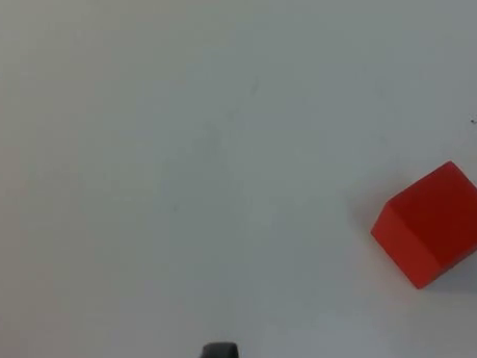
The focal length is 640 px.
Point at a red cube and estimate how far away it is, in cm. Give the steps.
Location: (438, 223)
Edge pixels: (392, 259), (476, 188)
Apparent span = √((476 - 392)² + (259 - 188)²) = 110 px
Physical span ≈ 6.5 cm
Depth = focal length · physical span / apparent span = 640 · 6.5 / 110 = 37.8 cm
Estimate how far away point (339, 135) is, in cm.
44.2
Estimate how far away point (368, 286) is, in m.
0.396
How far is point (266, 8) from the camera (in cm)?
48.8
